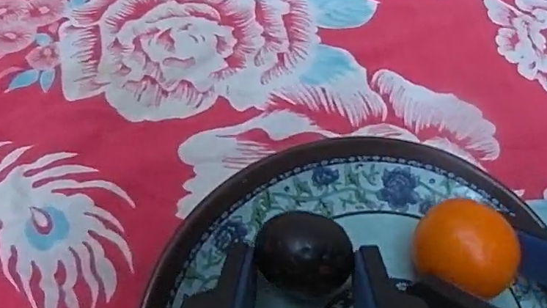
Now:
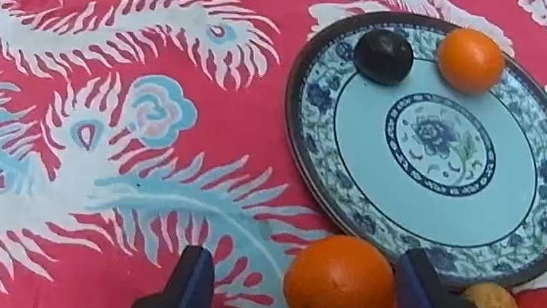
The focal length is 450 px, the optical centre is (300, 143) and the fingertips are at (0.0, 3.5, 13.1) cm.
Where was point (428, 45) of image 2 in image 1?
[372, 186]
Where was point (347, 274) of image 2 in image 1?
out of view
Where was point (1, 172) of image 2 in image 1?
out of view
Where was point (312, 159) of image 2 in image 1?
out of view
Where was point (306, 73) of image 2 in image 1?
[171, 294]
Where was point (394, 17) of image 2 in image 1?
[311, 152]
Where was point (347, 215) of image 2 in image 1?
out of view
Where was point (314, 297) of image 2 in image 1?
out of view
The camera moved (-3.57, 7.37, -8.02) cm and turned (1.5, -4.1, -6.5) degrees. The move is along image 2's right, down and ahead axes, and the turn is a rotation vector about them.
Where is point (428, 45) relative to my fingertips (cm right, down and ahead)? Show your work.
Same point in image 1: (372, 186)
Lens distortion: small
Corrected for the turn = (372, 186) rotated by (-1.5, 4.1, 6.5) degrees = (400, 208)
Shift in y = 208 - 45 = 163 px
Pixels from centre = 208 - 143 = 65 px
Depth = (focal length * move down - pixels from centre * move ahead) / shift = (450 * 7.37 - 65 * (-8.02)) / 163 = (3316.5 - (-521.3)) / 163 = 3837.8 / 163 = 23.5 cm
Right of the camera ≈ 7.0 cm
Down from the camera ≈ -5.3 cm
From the fingertips = (right, down, depth) - fingertips = (7.0, -5.3, 23.5) - (0.0, 3.5, 13.1) = (7.0, -8.8, 10.4) cm
Is that point where the fingertips would close? no
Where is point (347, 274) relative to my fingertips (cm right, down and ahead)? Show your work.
Same point in image 1: out of view, so can't triangulate
Depth by eye ≈ 12.7 cm
Right of the camera = (x - centre x) * depth / focal length = (347 - 300) * 12.7 / 450 = 1.3 cm
Down from the camera = (y - centre y) * depth / focal length = (274 - 143) * 12.7 / 450 = 3.7 cm
From the fingertips = (right, down, depth) - fingertips = (1.3, 3.7, 12.7) - (0.0, 3.5, 13.1) = (1.3, 0.2, -0.4) cm
Is that point where the fingertips would close? yes
